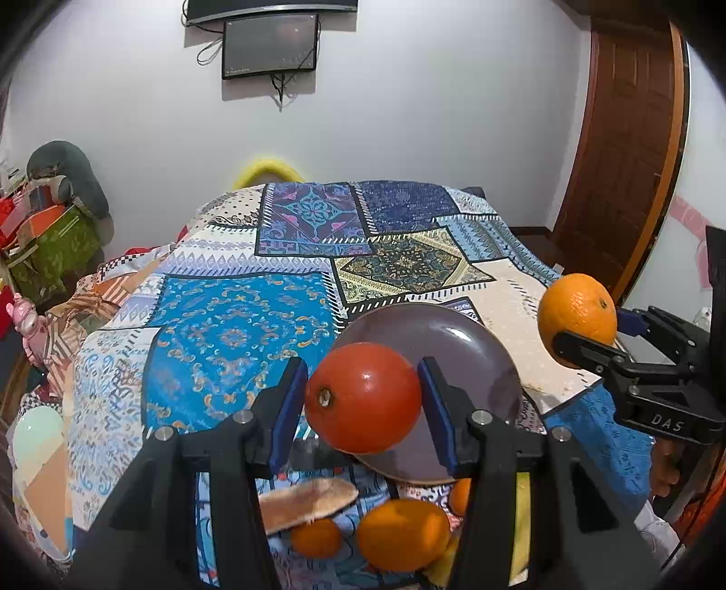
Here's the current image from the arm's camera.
From the camera, how far is the red tomato at pixel (363, 398) in m? Roughly is fine. 0.09
Nearer to camera: the orange at pixel (576, 313), or the patchwork bedspread at pixel (236, 327)? orange
depth from camera for pixel (538, 375)
[m] Roughly is fine. 0.28
Guess how far the dark purple plate at pixel (472, 350) is from the lens. [m] Roughly is fine. 0.29
Check whether the distance from the camera to pixel (427, 124) is below 0.5 metres. (Y/N) N
